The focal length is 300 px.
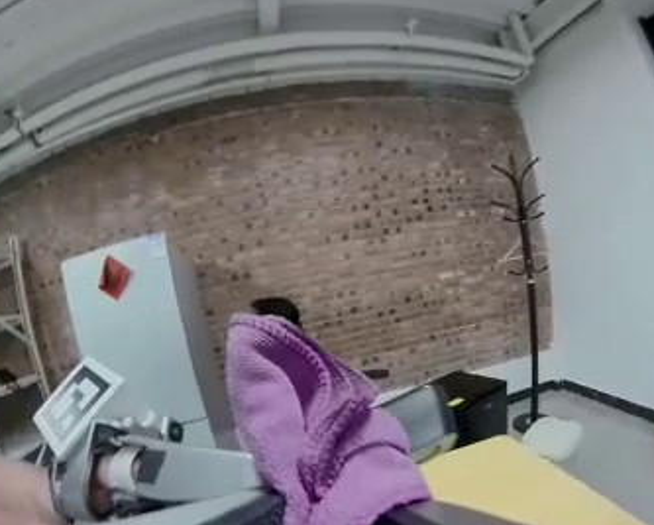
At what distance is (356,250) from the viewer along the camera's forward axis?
77.36 inches

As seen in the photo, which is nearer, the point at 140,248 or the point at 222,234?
the point at 140,248

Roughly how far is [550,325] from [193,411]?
2736 mm

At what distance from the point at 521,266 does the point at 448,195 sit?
31.83 inches

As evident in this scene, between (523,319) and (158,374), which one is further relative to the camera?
(523,319)

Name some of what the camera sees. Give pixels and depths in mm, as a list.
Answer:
- cloth (315,498): 73 mm

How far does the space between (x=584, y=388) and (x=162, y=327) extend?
2924 millimetres

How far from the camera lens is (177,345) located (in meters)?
1.160

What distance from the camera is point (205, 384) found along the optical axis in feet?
4.221

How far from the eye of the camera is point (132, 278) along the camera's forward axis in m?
1.161

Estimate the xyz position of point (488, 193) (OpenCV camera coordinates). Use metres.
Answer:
(1.200, -0.567, 2.154)

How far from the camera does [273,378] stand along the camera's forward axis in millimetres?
91

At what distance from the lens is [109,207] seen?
1.784m

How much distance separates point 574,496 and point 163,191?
2.301 metres

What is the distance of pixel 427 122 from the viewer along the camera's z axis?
215.0 cm

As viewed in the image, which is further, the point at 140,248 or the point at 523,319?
the point at 523,319

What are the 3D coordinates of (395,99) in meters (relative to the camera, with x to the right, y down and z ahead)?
(0.487, -1.208, 2.141)

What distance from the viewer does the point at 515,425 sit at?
1.597 meters
